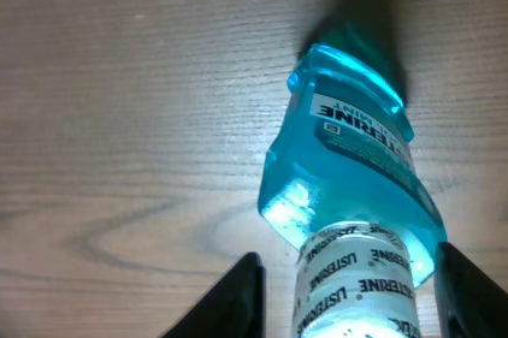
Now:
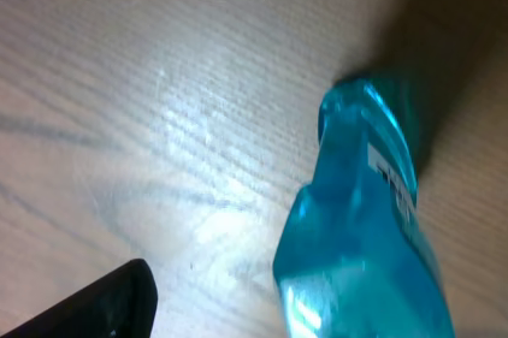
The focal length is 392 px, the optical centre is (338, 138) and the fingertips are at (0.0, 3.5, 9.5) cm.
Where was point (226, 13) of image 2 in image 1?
[188, 66]
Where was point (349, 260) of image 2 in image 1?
[294, 175]
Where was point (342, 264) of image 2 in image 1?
[292, 179]
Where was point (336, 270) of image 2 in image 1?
[289, 184]
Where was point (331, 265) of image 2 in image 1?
[286, 183]
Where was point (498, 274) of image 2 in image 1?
out of view
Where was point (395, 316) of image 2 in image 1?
[342, 200]
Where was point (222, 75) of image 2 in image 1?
[213, 109]
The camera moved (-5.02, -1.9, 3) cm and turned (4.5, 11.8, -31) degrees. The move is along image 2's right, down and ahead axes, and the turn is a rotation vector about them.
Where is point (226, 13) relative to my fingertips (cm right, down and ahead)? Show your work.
In image 1: (188, 66)
Lens distortion: small
Without the rotation = (188, 66) rotated by (-4.5, -11.8, 31) degrees = (152, -3)
Parallax in x = 152 - 226 = -74 px
Pixels from centre = 152 - 338 = -186 px
Depth = (focal length × move right - pixels from centre × move ahead) / parallax = (392 × (-5.02) - (-186) × 3) / (-74) = (-1967.84 - (-558)) / (-74) = -1409.84 / (-74) = 19.1 cm
Right of the camera = (x - centre x) × depth / focal length = (226 - 338) × 19.1 / 392 = -5.5 cm
Down from the camera = (y - centre y) × depth / focal length = (13 - 138) × 19.1 / 392 = -6.1 cm
From the fingertips = (right, down, depth) - fingertips = (-5.5, -6.1, 19.1) - (0.0, 3.5, 9.5) = (-5.5, -9.6, 9.6) cm
Would the fingertips close on that exact spot? no
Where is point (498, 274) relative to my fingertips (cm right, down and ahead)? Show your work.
In image 1: out of view, so can't triangulate
Depth ≈ 23.9 cm
Right of the camera ≈ 9.9 cm
Down from the camera ≈ 8.4 cm
From the fingertips = (right, down, depth) - fingertips = (9.9, 8.4, 23.9) - (0.0, 3.5, 9.5) = (9.9, 4.9, 14.4) cm
Would the fingertips close on that exact spot? no
